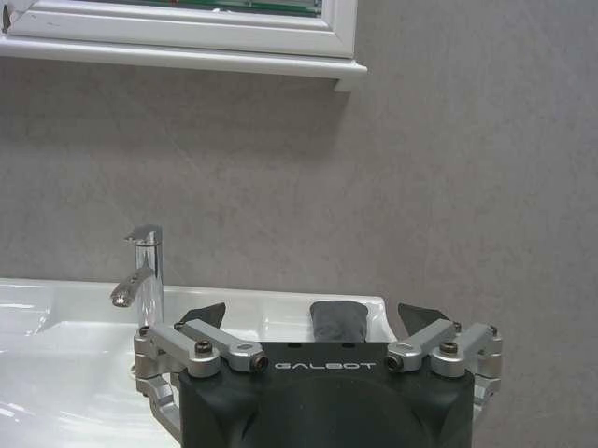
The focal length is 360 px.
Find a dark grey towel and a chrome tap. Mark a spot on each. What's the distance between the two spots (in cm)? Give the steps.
Dark grey towel: at (339, 321), depth: about 57.4 cm
Chrome tap: at (150, 310), depth: about 59.1 cm
Difference in the image plane: about 30.5 cm
Depth difference = 59.1 - 57.4 = 1.7 cm
Straight-line distance = sqrt(difference in the image plane^2 + depth difference^2) = sqrt(30.5^2 + 1.7^2) = 30.5 cm
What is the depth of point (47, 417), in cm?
52.6
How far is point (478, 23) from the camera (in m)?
0.588
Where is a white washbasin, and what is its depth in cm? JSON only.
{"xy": [69, 396], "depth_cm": 54.5}
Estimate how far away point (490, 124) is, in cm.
62.5
